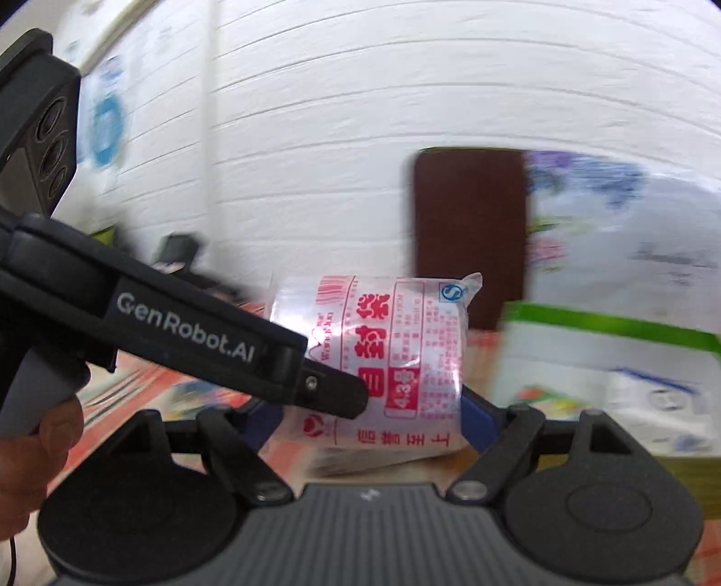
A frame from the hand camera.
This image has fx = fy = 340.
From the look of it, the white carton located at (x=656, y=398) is 201 millimeters from the camera.
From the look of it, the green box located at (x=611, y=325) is 290 millimeters from the camera.
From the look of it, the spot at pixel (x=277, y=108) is 491 millimeters from the camera.
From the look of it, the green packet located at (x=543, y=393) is 263 millimeters from the camera.
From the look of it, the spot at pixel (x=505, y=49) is 346 millimeters from the camera.
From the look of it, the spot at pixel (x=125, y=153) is 657 millimeters from the camera.
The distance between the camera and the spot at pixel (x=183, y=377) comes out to 356 millimeters.
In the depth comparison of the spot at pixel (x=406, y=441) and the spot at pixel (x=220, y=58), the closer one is the spot at pixel (x=406, y=441).
